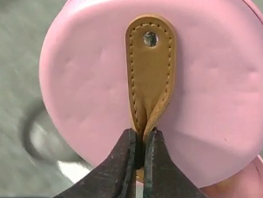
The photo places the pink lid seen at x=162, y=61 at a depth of 5.0 inches.
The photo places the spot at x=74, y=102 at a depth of 6.1 inches.
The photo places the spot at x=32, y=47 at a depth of 24.8 inches.
